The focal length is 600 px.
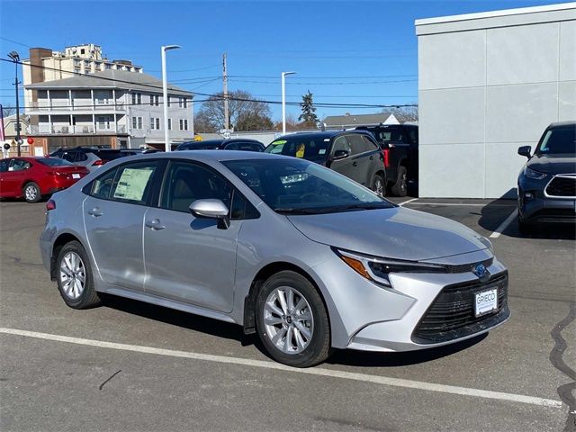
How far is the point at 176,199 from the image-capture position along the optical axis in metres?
5.28

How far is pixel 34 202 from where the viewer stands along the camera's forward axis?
1870 centimetres

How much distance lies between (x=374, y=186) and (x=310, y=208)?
8.51m

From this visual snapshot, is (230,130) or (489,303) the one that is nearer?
(489,303)

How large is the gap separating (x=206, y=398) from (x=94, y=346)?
5.10ft

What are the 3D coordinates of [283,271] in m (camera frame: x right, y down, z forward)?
(-0.04, 0.40, 4.37)

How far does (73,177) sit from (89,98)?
205 feet

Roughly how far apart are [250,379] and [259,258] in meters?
0.87

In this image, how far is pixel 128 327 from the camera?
559 cm

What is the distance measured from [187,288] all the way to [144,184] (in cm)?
120

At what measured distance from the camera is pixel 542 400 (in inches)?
151

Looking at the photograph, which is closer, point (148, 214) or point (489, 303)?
point (489, 303)

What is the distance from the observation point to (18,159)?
760 inches

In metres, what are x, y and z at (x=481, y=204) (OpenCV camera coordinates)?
(4.46, -0.26, 13.80)

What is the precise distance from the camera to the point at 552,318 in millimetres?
5586

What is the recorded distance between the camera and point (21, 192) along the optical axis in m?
19.0

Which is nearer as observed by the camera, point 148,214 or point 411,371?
point 411,371

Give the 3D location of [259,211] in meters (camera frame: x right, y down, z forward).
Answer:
(-0.22, -0.03, 4.64)

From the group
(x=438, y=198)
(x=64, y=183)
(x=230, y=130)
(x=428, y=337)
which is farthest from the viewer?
(x=230, y=130)

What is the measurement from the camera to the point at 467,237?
15.3 ft

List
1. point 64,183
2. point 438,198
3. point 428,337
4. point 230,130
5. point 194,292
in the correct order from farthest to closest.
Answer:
point 230,130, point 64,183, point 438,198, point 194,292, point 428,337

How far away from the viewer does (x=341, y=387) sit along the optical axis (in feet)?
13.4

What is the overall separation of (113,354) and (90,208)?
1.76m
